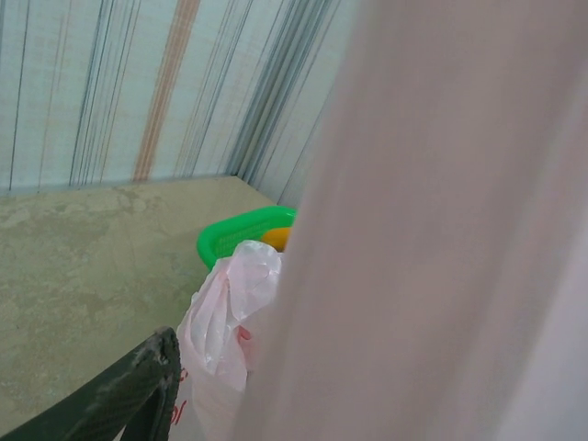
pixel (x=288, y=120) to pixel (x=37, y=244) dist (mm): 606
sensor-to-pixel (x=194, y=70) distance (mm): 679
nearest to cam (pixel (x=154, y=185)|pixel (x=288, y=120)): pixel (x=154, y=185)
estimated depth of pixel (x=106, y=141) (mm): 612
Euclidean distance pixel (x=194, y=70) to pixel (x=83, y=301) (mm): 474
distance from pixel (x=154, y=185) to pixel (x=204, y=155) (mm): 180
